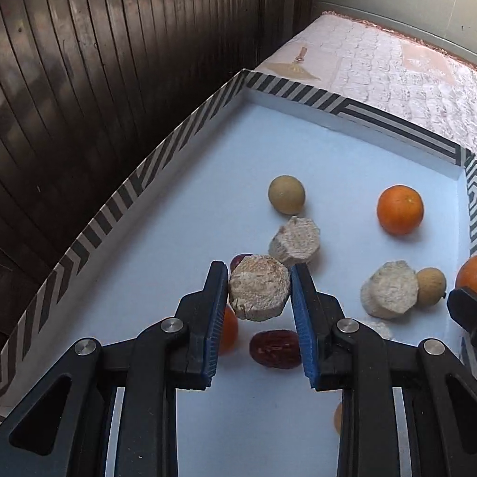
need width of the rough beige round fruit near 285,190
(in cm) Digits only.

2.4

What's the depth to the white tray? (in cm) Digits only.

11.0

